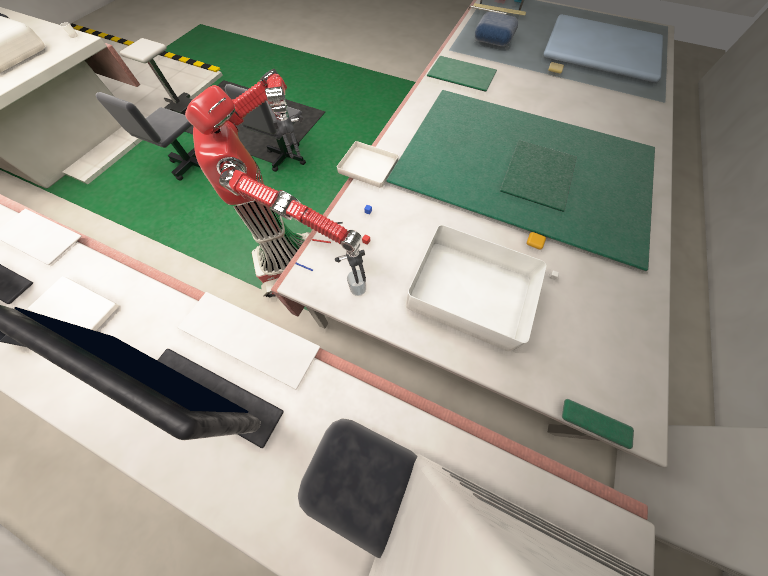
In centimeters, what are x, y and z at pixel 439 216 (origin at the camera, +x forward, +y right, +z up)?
(179.0, 36.1, 46.4)

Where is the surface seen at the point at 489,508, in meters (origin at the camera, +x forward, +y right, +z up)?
(0.582, 0.223, -0.465)

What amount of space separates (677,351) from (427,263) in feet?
7.562

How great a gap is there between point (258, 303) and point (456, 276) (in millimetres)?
1720

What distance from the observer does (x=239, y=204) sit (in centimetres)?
155.6

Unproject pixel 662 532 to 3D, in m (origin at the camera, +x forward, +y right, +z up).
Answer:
(1.457, 1.472, -1.292)

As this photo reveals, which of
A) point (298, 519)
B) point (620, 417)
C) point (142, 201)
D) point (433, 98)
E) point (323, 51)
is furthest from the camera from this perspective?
point (323, 51)

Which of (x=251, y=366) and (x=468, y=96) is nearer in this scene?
(x=251, y=366)

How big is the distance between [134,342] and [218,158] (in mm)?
1031

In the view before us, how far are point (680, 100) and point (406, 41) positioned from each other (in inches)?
152.44

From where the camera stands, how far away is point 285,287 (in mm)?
1567

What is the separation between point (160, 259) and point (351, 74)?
3.426 metres

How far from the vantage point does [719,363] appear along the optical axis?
214.6cm

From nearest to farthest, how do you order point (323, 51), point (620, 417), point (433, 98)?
1. point (620, 417)
2. point (433, 98)
3. point (323, 51)

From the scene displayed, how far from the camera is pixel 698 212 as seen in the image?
2.852 metres

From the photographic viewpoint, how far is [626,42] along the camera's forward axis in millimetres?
2593

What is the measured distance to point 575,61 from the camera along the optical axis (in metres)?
2.501

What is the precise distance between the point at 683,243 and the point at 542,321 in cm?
246.3

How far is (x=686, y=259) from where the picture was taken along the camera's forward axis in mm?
2609

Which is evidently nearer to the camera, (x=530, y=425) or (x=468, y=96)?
(x=530, y=425)

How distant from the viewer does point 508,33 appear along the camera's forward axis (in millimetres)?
2532

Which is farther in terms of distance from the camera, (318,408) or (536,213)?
(536,213)

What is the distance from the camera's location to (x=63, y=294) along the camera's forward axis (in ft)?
4.878
